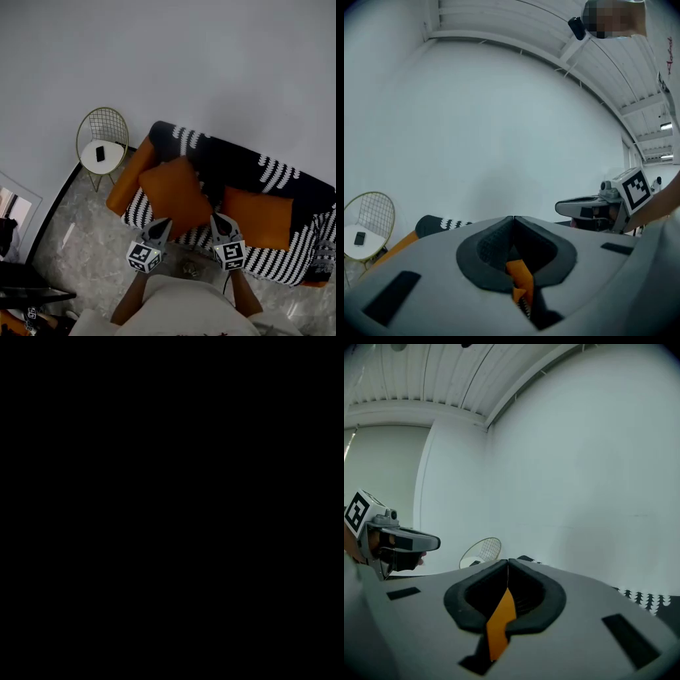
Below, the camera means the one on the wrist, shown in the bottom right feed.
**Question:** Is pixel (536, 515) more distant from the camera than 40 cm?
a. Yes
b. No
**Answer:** a. Yes

